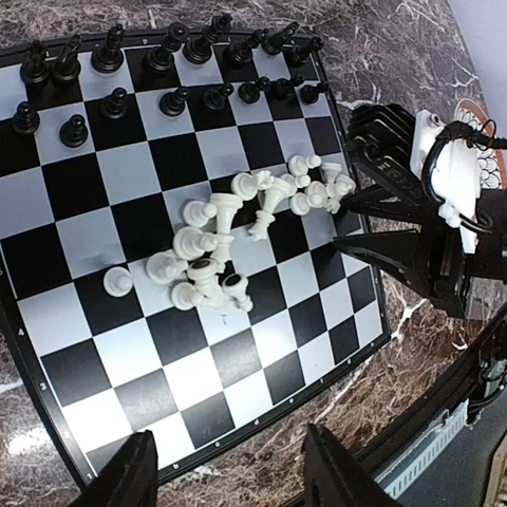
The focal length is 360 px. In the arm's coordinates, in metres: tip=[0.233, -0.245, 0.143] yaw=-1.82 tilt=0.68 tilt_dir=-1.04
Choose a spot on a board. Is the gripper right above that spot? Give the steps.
Board: pixel (112, 369)
Where the gripper would land: (126, 360)
Offset right in the image: about -0.008 m
Offset up in the image: about -0.004 m
Image right, in the arm's axes = (cos(yaw), sin(yaw)) = (cos(-1.82), sin(-1.82)) = (-0.247, -0.969)
Image up, in the arm's axes = (-sin(yaw), cos(yaw)) = (0.969, -0.247)
Move = offset right * image right + offset up * image up = -0.008 * (-0.247, -0.969) + (-0.004) * (0.969, -0.247) = (-0.002, 0.009) m
Target = tip + move = (0.233, -0.245) + (-0.002, 0.009) = (0.231, -0.236) m
Distance to move = sqrt((-0.002)^2 + 0.009^2) = 0.009 m
Lined up (within 0.02 m)? 0.009 < 0.02, so yes
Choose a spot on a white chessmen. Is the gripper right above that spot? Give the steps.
White chessmen: pixel (117, 280)
Where the gripper would land: (126, 360)
Offset right in the image: about -0.007 m
Offset up in the image: about 0.046 m
Image right, in the arm's axes = (cos(yaw), sin(yaw)) = (cos(-1.82), sin(-1.82)) = (-0.247, -0.969)
Image up, in the arm's axes = (-sin(yaw), cos(yaw)) = (0.969, -0.247)
Move = offset right * image right + offset up * image up = -0.007 * (-0.247, -0.969) + 0.046 * (0.969, -0.247) = (0.046, -0.005) m
Target = tip + move = (0.233, -0.245) + (0.046, -0.005) = (0.279, -0.250) m
Distance to move = sqrt(0.046^2 + (-0.005)^2) = 0.046 m
Lined up (within 0.02 m)? 0.046 >= 0.02, so no
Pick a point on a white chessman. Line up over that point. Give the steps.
White chessman: pixel (192, 242)
Where the gripper would land: (126, 360)
Offset right in the image: about 0.033 m
Offset up in the image: about 0.064 m
Image right, in the arm's axes = (cos(yaw), sin(yaw)) = (cos(-1.82), sin(-1.82)) = (-0.247, -0.969)
Image up, in the arm's axes = (-sin(yaw), cos(yaw)) = (0.969, -0.247)
Move = offset right * image right + offset up * image up = 0.033 * (-0.247, -0.969) + 0.064 * (0.969, -0.247) = (0.054, -0.048) m
Target = tip + move = (0.233, -0.245) + (0.054, -0.048) = (0.287, -0.293) m
Distance to move = sqrt(0.054^2 + (-0.048)^2) = 0.072 m
Lined up already (within 0.02 m)? 0.072 >= 0.02, so no
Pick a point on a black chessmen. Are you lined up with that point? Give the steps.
Black chessmen: pixel (196, 52)
Where the gripper would land: (126, 360)
Offset right in the image: about 0.039 m
Offset up in the image: about 0.187 m
Image right, in the arm's axes = (cos(yaw), sin(yaw)) = (cos(-1.82), sin(-1.82)) = (-0.247, -0.969)
Image up, in the arm's axes = (-sin(yaw), cos(yaw)) = (0.969, -0.247)
Move = offset right * image right + offset up * image up = 0.039 * (-0.247, -0.969) + 0.187 * (0.969, -0.247) = (0.172, -0.084) m
Target = tip + move = (0.233, -0.245) + (0.172, -0.084) = (0.405, -0.329) m
Distance to move = sqrt(0.172^2 + (-0.084)^2) = 0.191 m
Lined up (within 0.02 m)? 0.191 >= 0.02, so no
